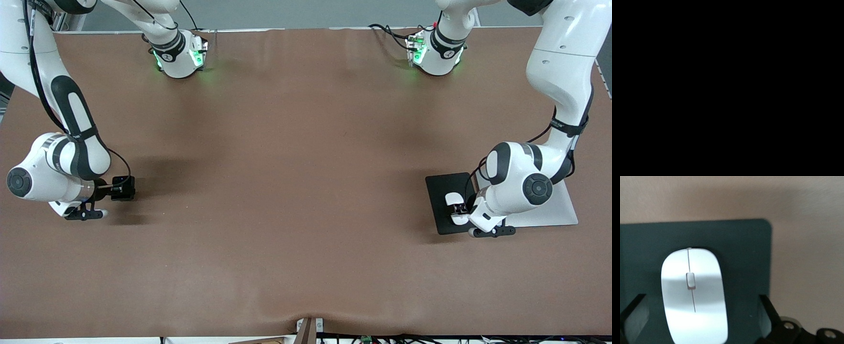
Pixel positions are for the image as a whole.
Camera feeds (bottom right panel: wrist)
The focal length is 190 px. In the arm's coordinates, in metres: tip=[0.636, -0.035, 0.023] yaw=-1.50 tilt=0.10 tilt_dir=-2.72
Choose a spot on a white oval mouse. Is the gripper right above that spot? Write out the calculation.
White oval mouse: at (694, 297)
Spot straight below the gripper: (703, 297)
Gap right in the picture ≈ -0.008 m
Gap up in the picture ≈ 0.002 m
Picture right, in the arm's axes = (cos(yaw), sin(yaw)) = (cos(-1.50), sin(-1.50)) = (0.071, -0.997)
Picture up, in the arm's axes = (-sin(yaw), cos(yaw)) = (0.997, 0.071)
Move = gap right × picture right + gap up × picture up = -0.008 × (0.071, -0.997) + 0.002 × (0.997, 0.071) = (0.001, 0.008) m
New position = tip + move = (0.636, -0.035) + (0.001, 0.008) = (0.637, -0.027) m
Length of the move = √(0.001² + 0.008²) = 0.008 m
Lined up (within 0.02 m)? 0.008 < 0.02, so yes
